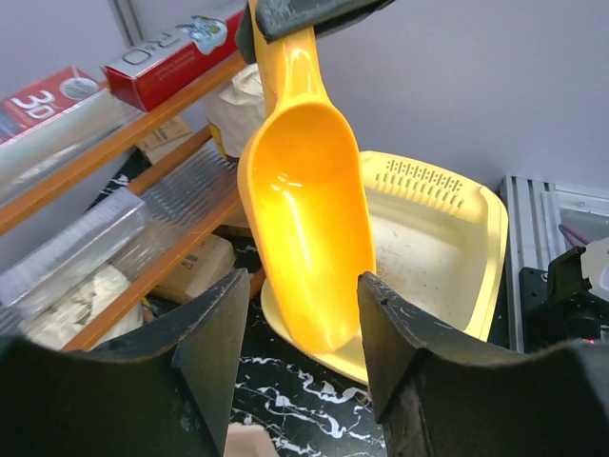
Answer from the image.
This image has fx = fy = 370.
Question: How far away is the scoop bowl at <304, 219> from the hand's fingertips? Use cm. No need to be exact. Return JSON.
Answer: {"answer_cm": 5}

